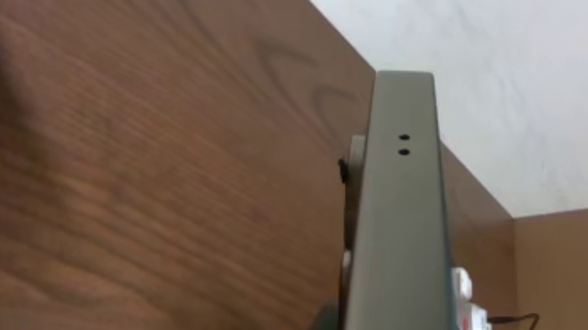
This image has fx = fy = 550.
- pixel (128,135) distance from viewpoint: 38.4 cm
- pixel (443,108) distance from viewpoint: 78.5 cm
- pixel (270,174) distance from viewpoint: 50.0 cm
- pixel (110,238) distance from viewpoint: 36.2 cm
- pixel (585,297) distance from viewpoint: 104.4 cm
- pixel (29,41) distance from viewpoint: 33.7 cm
- pixel (110,63) camera distance: 37.9 cm
- 3D distance between pixel (585,297) and pixel (270,174): 85.9 cm
